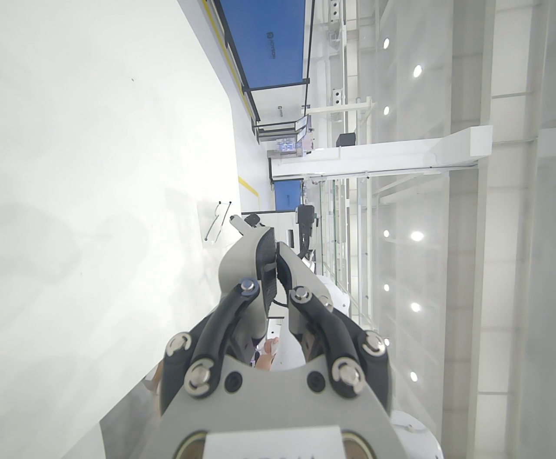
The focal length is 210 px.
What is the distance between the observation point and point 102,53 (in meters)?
0.20

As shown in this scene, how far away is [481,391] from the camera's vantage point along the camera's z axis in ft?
6.11

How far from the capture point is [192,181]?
0.38 metres

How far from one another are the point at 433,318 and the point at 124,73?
12.123 ft

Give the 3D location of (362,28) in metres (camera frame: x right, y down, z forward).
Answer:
(1.689, -4.006, 3.559)

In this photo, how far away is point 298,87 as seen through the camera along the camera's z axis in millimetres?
2559

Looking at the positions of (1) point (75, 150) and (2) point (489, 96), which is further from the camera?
(2) point (489, 96)

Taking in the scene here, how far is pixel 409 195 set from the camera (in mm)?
3144

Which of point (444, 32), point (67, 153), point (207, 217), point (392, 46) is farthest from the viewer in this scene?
point (392, 46)

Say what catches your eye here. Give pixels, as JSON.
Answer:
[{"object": "clear plate", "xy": [205, 212]}]

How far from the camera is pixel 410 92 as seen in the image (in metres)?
2.80

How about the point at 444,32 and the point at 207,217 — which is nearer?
the point at 207,217

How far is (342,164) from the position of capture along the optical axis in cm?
288.3

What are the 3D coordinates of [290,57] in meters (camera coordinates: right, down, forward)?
(0.177, -1.851, 1.967)

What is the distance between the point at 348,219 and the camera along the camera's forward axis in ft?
15.33

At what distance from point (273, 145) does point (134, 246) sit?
395.7 centimetres

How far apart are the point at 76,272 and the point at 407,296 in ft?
13.19

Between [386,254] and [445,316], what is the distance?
4.911 ft
